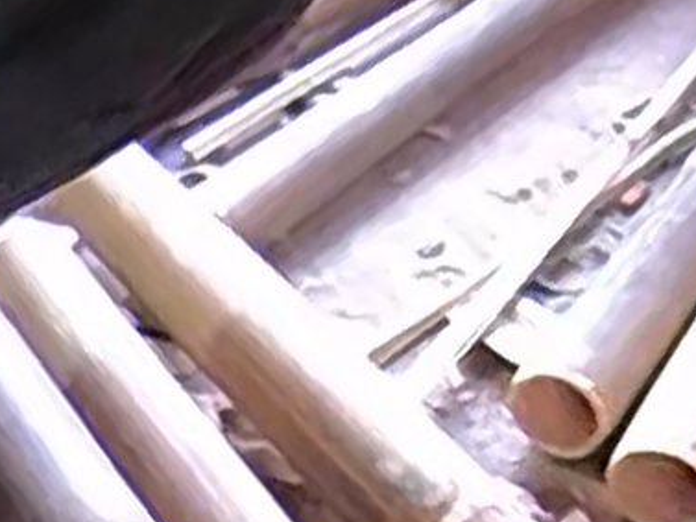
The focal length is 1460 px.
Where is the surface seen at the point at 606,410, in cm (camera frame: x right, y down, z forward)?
(11.7, 6.8, 65.8)

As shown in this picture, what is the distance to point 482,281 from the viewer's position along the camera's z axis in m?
0.772

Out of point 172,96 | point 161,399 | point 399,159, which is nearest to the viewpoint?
point 172,96

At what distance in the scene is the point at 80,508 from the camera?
0.563m

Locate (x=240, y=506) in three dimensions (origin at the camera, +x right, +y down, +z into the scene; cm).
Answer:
(-4.2, 9.7, 57.0)

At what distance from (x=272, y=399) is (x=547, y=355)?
0.473 ft

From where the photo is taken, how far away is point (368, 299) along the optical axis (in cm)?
78.3

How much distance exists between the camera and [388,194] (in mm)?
864

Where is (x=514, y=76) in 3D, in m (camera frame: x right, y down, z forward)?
(0.109, -0.121, 0.965)

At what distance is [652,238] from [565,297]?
5.5 centimetres

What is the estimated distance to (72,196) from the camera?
739 mm

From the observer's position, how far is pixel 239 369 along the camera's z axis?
0.646m

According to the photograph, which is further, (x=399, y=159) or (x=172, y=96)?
(x=399, y=159)

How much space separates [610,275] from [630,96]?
10.62 inches

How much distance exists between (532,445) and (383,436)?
13.0 cm

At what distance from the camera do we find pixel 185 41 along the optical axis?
0.485 metres

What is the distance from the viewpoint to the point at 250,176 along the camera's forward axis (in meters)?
0.843

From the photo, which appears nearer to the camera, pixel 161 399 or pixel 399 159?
pixel 161 399

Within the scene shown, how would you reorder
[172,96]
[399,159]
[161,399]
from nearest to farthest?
[172,96], [161,399], [399,159]

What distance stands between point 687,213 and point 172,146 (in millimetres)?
295

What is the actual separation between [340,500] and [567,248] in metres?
0.279

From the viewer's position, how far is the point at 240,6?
478mm
